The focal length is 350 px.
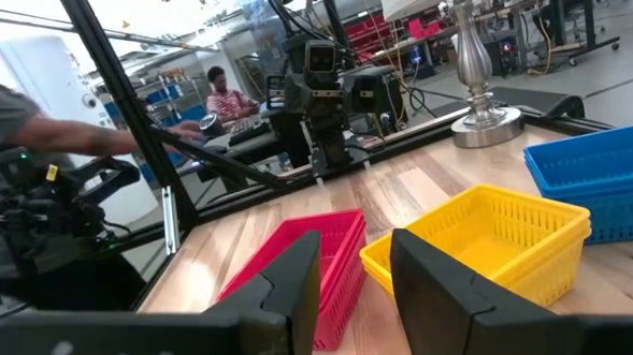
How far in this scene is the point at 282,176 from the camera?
807 mm

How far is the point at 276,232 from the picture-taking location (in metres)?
0.44

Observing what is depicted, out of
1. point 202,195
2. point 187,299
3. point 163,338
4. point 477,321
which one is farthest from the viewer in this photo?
point 202,195

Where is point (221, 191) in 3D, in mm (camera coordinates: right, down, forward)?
(-264, 39, 982)

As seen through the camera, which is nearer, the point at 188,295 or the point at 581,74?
the point at 188,295

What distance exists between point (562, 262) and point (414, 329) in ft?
0.79

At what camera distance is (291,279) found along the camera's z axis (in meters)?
0.07

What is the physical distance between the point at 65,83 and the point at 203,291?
12.894 feet

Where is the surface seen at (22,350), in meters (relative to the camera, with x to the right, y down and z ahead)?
(-0.031, 0.018, 0.036)

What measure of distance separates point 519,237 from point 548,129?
0.38 meters

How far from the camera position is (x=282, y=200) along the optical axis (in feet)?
2.50

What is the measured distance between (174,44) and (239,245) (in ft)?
12.83

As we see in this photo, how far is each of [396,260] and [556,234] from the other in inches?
8.43

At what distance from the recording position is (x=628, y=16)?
4311mm

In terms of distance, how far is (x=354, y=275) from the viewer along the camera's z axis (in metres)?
0.37

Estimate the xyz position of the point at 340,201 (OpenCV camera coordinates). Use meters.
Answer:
(0.044, 0.044, 0.647)

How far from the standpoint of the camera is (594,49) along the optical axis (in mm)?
3585

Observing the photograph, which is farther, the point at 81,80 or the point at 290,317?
the point at 81,80

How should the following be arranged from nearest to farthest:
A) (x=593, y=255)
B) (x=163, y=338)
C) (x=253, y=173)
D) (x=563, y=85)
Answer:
(x=163, y=338) → (x=593, y=255) → (x=253, y=173) → (x=563, y=85)

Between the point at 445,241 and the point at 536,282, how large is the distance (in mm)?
106

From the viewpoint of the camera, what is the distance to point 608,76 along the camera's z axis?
2778mm

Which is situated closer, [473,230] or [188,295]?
[473,230]

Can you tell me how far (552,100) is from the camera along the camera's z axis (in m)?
0.66
